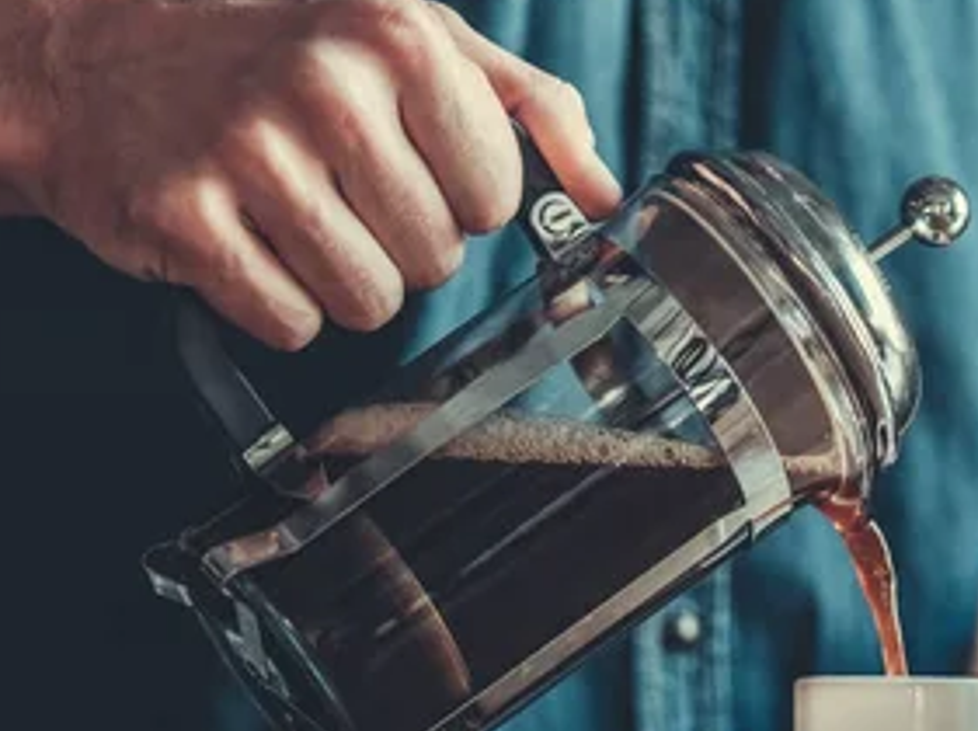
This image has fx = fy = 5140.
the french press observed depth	1.25 m
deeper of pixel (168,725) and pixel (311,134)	Pixel (168,725)
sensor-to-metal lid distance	1.26 m
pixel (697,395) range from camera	1.25 m
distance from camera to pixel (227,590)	1.26 m
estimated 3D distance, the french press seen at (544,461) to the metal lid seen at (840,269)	0.09 m
